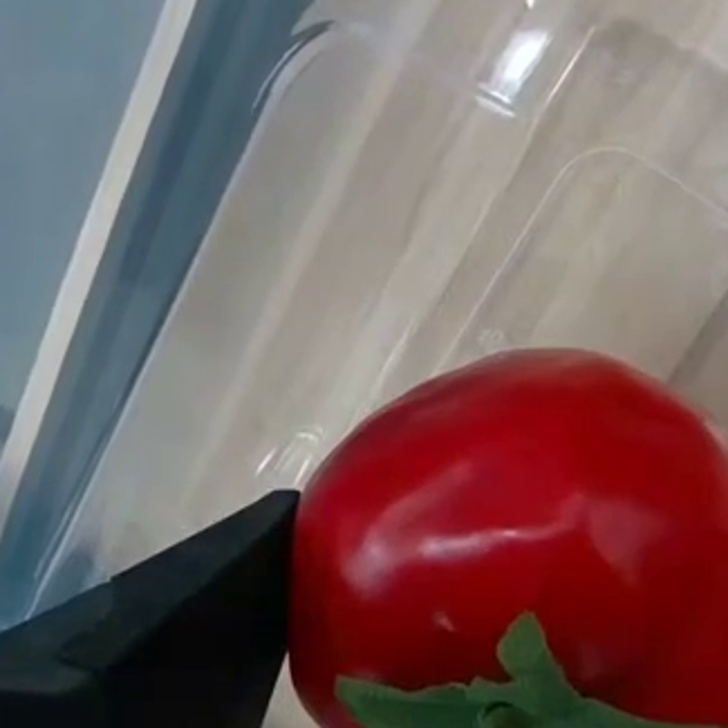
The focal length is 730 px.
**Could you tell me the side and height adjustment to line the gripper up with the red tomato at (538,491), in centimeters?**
left by 0.3, up by 1.9

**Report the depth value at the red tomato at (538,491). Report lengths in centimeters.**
7.8

